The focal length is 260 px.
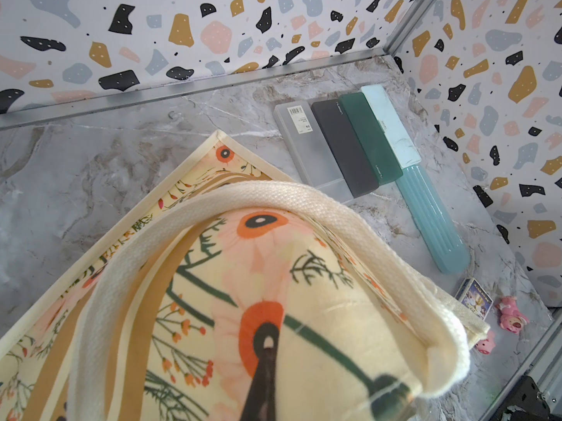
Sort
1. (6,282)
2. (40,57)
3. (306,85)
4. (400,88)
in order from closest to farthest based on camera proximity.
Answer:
1. (6,282)
2. (40,57)
3. (306,85)
4. (400,88)

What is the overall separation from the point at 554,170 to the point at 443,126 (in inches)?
9.56

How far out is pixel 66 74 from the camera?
15.17 inches

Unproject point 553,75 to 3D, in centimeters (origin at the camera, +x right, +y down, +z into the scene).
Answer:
(53.0, -24.7, 50.4)

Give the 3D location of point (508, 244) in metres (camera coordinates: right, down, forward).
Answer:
(0.591, 0.082, 0.665)

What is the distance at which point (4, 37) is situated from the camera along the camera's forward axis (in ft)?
1.035

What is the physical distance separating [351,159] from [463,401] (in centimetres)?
44.6

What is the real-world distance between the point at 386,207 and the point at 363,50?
41.6cm

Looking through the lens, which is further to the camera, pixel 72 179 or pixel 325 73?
pixel 325 73

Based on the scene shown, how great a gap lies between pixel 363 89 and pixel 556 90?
36.4cm

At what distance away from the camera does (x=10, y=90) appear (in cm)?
36.8

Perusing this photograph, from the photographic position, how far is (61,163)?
371mm

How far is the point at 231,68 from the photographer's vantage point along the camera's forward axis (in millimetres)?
531

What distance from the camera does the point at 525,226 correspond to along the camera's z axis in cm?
62.3

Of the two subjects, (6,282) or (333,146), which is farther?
(333,146)

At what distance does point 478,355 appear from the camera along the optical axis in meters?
0.480

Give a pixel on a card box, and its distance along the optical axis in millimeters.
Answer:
[472, 299], 500 millimeters

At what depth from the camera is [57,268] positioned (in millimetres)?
331
